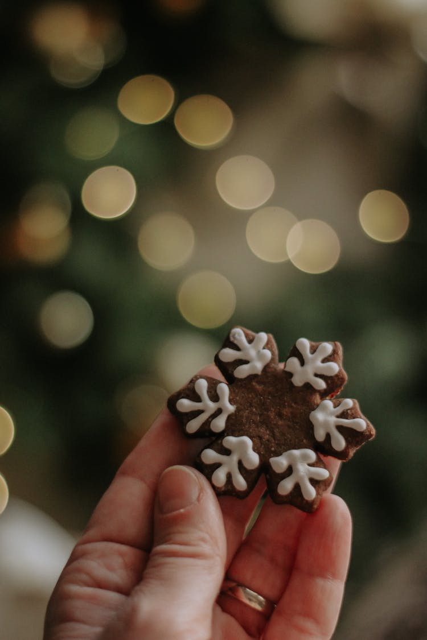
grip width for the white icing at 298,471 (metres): 0.017
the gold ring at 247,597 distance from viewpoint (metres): 0.258
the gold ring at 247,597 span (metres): 0.018
